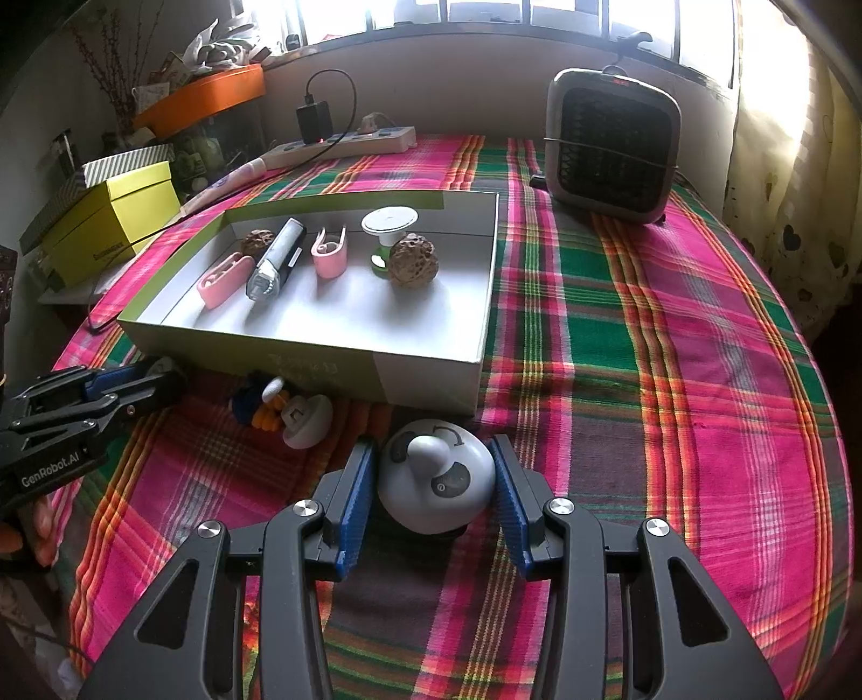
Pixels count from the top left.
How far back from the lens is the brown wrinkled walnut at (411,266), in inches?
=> 6.8 inches
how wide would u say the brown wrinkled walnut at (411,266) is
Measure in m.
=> 0.028 meters
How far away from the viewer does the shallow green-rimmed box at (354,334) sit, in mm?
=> 172 millimeters
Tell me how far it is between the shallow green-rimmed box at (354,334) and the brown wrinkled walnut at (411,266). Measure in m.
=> 0.047 meters
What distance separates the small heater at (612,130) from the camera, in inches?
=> 7.3 inches
